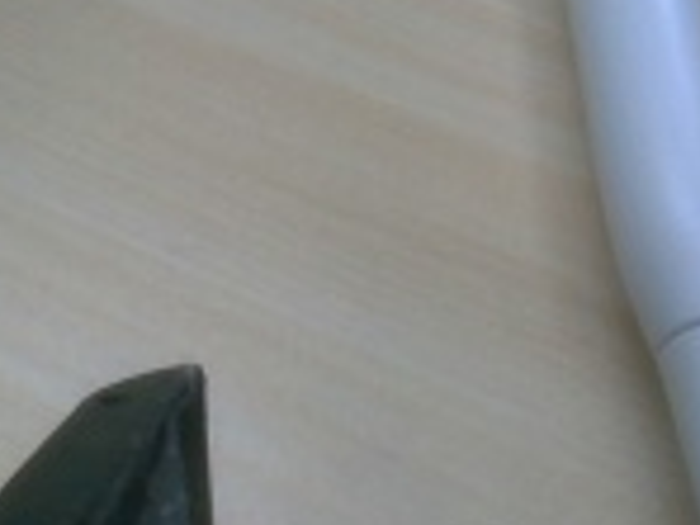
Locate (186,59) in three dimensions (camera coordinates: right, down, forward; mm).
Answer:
(-32, -40, 210)

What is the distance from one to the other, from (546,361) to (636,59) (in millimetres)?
58

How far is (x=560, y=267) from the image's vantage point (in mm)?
176

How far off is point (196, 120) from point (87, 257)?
3.6 cm

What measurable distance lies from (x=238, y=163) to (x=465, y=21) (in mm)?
59

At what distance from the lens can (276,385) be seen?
163 mm

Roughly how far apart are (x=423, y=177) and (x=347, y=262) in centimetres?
2.4

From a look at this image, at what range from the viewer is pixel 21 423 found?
161 millimetres

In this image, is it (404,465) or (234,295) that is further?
(234,295)

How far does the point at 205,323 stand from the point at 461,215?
0.161 ft

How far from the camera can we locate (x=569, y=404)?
15.9 centimetres

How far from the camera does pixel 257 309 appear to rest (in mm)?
173

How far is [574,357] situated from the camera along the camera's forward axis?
16.5 cm

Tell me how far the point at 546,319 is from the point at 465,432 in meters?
0.026

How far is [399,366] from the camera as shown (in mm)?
165

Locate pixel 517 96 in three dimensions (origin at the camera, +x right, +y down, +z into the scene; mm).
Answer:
(33, -32, 201)

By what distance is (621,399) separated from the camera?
159 millimetres

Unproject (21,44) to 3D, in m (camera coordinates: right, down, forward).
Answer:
(-0.064, -0.043, 0.214)

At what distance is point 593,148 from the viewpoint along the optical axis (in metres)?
0.182
